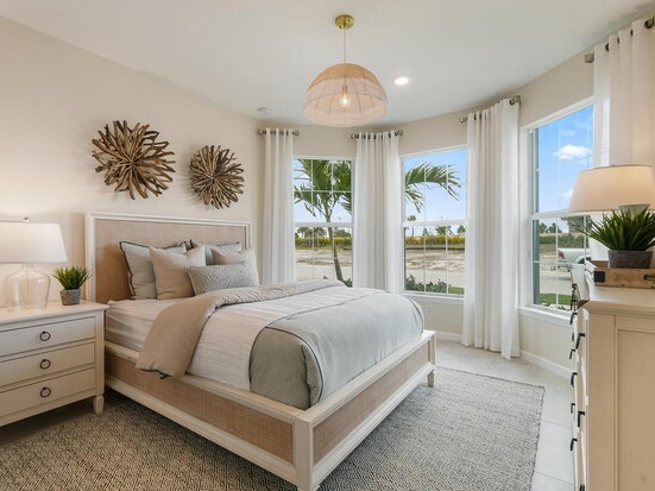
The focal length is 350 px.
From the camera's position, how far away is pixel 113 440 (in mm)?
2042

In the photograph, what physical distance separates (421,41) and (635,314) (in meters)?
2.45

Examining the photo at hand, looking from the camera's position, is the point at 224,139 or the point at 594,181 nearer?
the point at 594,181

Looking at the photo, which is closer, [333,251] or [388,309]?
[388,309]

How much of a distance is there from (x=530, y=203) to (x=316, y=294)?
2397 millimetres

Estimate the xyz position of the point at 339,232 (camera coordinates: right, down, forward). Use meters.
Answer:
(0.16, -0.17, 4.61)

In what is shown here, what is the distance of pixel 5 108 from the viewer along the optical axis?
234 cm

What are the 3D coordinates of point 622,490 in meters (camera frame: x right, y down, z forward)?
(0.77, 0.64, 0.92)

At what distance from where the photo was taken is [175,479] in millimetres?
1708

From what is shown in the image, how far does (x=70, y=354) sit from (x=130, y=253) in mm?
894

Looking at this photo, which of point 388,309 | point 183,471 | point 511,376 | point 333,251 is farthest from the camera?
point 333,251

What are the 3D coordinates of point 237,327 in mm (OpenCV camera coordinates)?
(-465, 422, 1790)

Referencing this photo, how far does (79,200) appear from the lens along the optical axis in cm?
274

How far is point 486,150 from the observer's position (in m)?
3.72

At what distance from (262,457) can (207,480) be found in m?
0.33

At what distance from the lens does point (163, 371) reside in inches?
73.0

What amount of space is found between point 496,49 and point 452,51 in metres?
0.34

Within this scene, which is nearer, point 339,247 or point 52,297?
point 52,297

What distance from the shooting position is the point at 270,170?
429 cm

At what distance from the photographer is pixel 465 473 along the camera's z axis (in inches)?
69.5

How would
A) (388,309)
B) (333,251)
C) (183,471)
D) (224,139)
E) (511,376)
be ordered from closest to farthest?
(183,471), (388,309), (511,376), (224,139), (333,251)

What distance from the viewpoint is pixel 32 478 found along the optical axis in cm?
172

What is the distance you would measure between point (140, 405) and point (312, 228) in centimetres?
276
